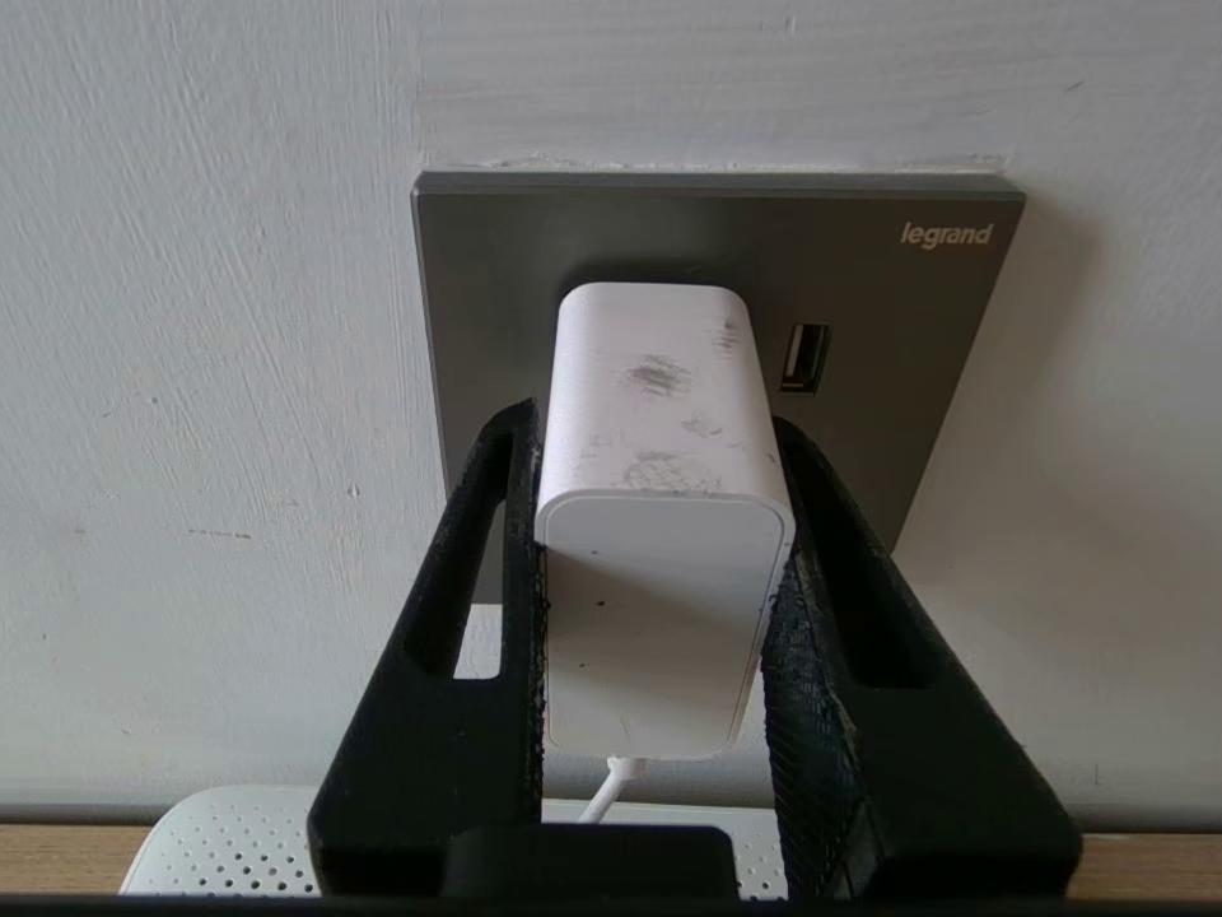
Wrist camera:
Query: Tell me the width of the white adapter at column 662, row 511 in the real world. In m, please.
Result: About 0.029 m.
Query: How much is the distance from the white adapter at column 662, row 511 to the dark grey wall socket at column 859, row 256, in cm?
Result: About 5.3 cm, straight-line.
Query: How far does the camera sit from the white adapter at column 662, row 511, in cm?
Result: I'd say 9.4 cm.
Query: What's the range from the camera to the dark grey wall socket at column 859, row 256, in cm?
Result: The depth is 11.9 cm.
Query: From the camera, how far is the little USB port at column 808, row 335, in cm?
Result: Depth: 12.7 cm.
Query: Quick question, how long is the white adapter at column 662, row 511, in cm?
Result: That's around 7.0 cm.
